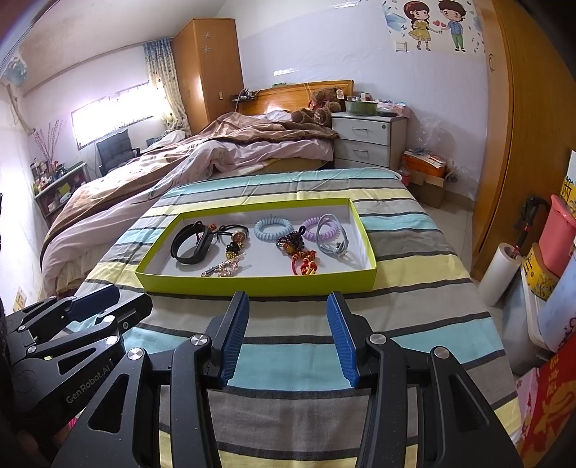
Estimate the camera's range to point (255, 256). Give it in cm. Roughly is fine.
28 cm
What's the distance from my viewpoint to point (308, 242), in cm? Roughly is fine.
29 cm
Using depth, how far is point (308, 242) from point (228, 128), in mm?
2011 mm
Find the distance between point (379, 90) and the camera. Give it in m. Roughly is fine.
1.31 m
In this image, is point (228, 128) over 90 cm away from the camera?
yes
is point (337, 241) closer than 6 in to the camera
no
